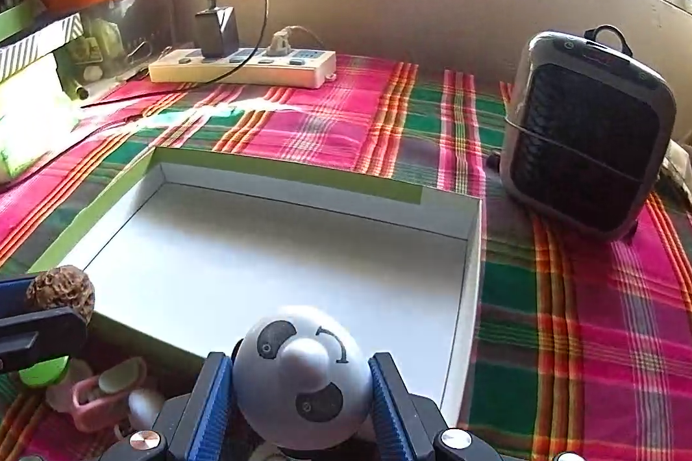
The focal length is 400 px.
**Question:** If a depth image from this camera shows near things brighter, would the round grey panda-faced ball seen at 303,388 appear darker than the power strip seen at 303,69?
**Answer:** No.

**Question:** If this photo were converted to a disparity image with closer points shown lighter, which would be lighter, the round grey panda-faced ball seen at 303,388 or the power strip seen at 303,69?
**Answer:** The round grey panda-faced ball.

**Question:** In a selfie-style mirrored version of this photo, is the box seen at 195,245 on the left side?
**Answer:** No.

